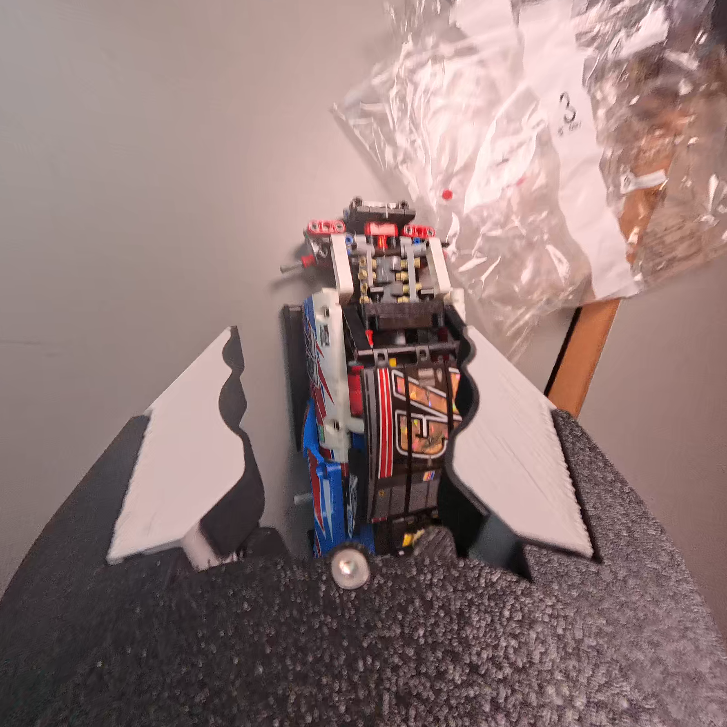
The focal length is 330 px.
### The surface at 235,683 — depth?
4.1 centimeters

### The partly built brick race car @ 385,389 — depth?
17.2 centimeters

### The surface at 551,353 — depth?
29.2 centimeters

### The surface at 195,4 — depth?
19.9 centimeters

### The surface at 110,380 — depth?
18.5 centimeters

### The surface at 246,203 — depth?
21.0 centimeters

